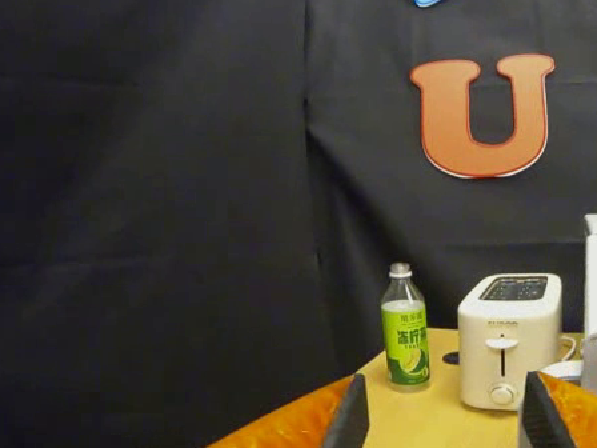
Q1. Which is closer to where the photo was taken from, point x=347, y=423 or point x=292, y=352?
A1. Point x=347, y=423.

Q2. What's nearer the camera in this picture, point x=300, y=303 or point x=160, y=122?
A2. Point x=160, y=122.

Q3. Is it the case that point x=157, y=291 lies farther from the camera than point x=328, y=8? (Y/N)
A3. N.

Q4. how far away is point x=276, y=103 from point x=157, y=291
I need it in centimetres.
A4. 48.0 cm.

Q5. What's the depth to point x=276, y=103 (centimetres)?
A5. 86.6 cm.

